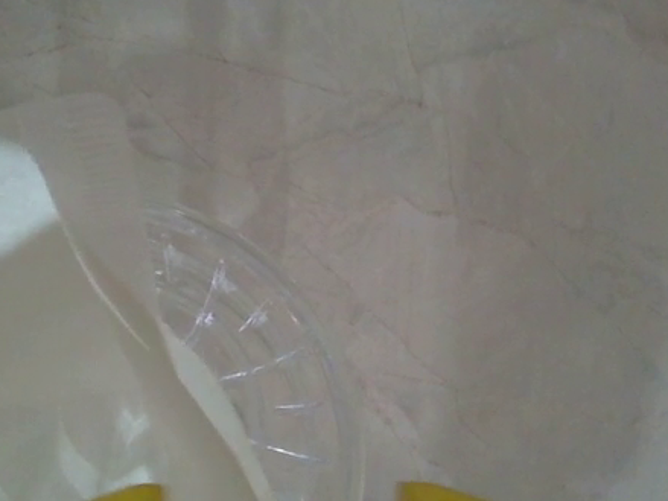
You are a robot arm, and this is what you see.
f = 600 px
From the look of it, point (x=490, y=206) is 31.0 centimetres from the camera.
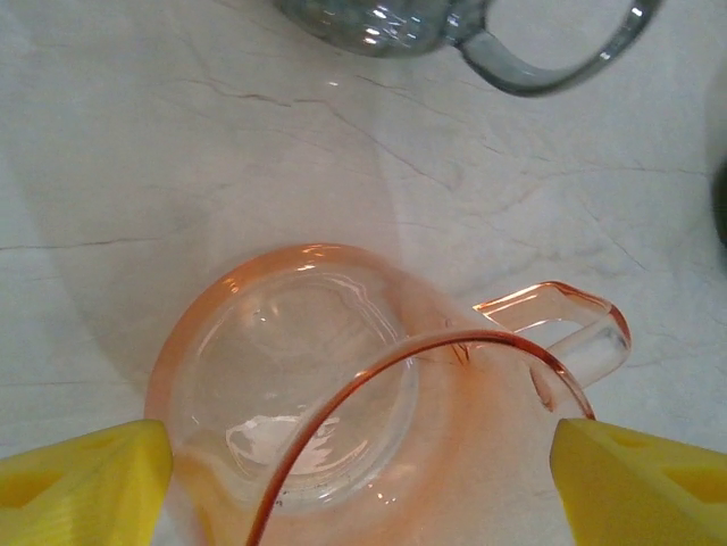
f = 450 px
From the look of it, point (x=390, y=364) is 16.2 centimetres from the camera.
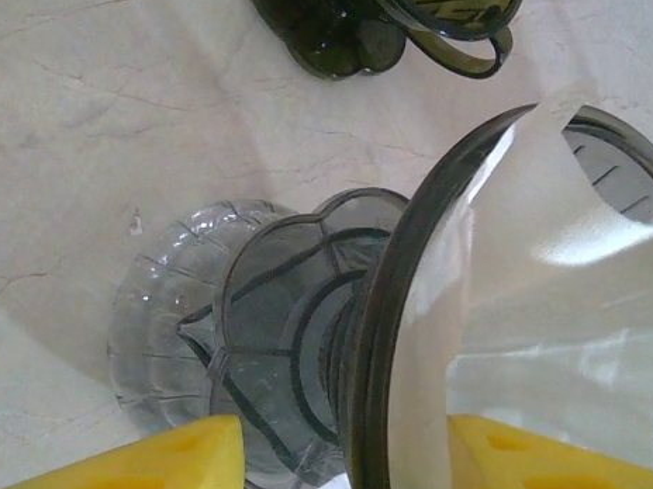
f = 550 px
From the look of it, point (x=144, y=420) is 21.9 centimetres from the camera.
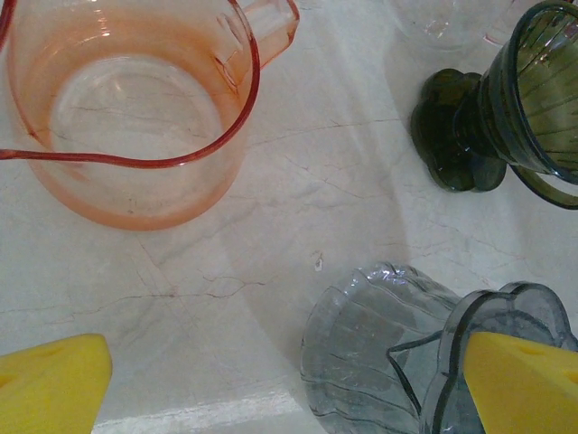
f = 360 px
From the look of it, point (x=264, y=25) is 14.2 centimetres from the camera.
